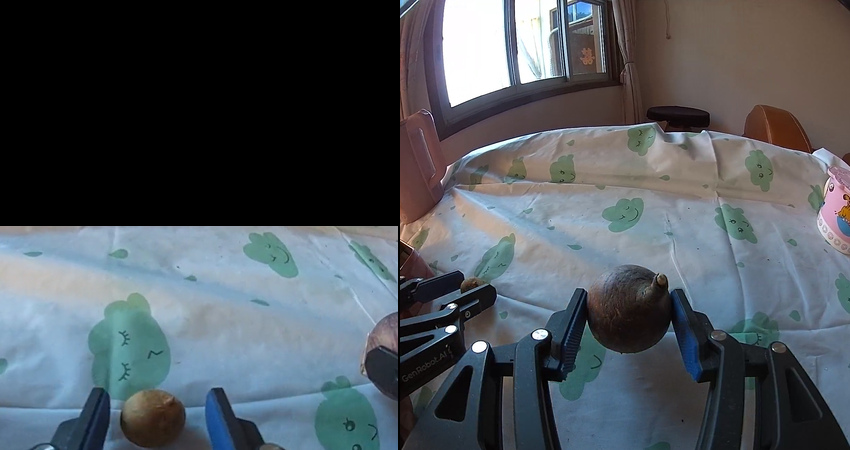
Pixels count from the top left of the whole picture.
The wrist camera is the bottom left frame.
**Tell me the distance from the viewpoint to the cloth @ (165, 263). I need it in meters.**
0.205 m from the camera.

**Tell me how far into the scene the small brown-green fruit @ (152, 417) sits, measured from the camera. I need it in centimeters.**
10.9 cm, roughly.

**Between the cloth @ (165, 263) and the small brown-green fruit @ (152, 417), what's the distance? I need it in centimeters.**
~12.4 cm

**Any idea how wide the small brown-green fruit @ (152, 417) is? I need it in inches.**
Roughly 1.0 in.

